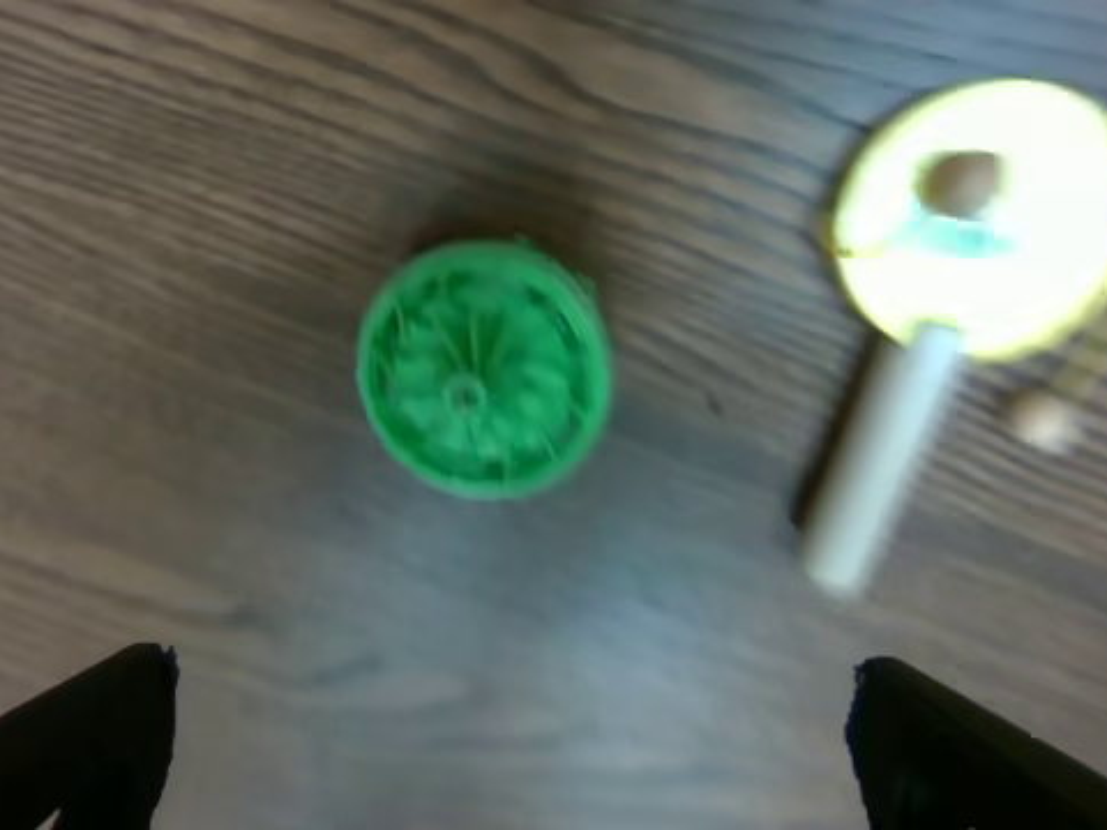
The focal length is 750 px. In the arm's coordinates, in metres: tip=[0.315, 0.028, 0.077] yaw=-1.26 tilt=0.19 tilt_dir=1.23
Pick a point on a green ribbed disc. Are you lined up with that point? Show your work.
Green ribbed disc: at (480, 372)
Where the gripper would land: (558, 485)
Error right in the picture ≈ -0.016 m
Error up in the picture ≈ 0.023 m
Picture right, in the arm's axes = (cos(yaw), sin(yaw)) = (cos(-1.26), sin(-1.26)) = (0.306, -0.952)
Picture up, in the arm's axes = (-sin(yaw), cos(yaw)) = (0.952, 0.306)
Move = error right * picture right + error up * picture up = -0.016 * (0.306, -0.952) + 0.023 * (0.952, 0.306) = (0.017, 0.022) m
New position = tip + move = (0.315, 0.028) + (0.017, 0.022) = (0.332, 0.050) m
Distance to move = sqrt(0.017^2 + 0.022^2) = 0.028 m
Lined up (within 0.02 m)? 0.028 >= 0.02, so no
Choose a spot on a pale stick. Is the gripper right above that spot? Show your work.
Pale stick: at (884, 464)
Where the gripper would land: (558, 485)
Error right in the picture ≈ 0.064 m
Error up in the picture ≈ 0.006 m
Picture right, in the arm's axes = (cos(yaw), sin(yaw)) = (cos(-1.26), sin(-1.26)) = (0.306, -0.952)
Picture up, in the arm's axes = (-sin(yaw), cos(yaw)) = (0.952, 0.306)
Move = error right * picture right + error up * picture up = 0.064 * (0.306, -0.952) + 0.006 * (0.952, 0.306) = (0.025, -0.059) m
New position = tip + move = (0.315, 0.028) + (0.025, -0.059) = (0.340, -0.031) m
Distance to move = sqrt(0.025^2 + (-0.059)^2) = 0.064 m
Lined up (within 0.02 m)? 0.064 >= 0.02, so no
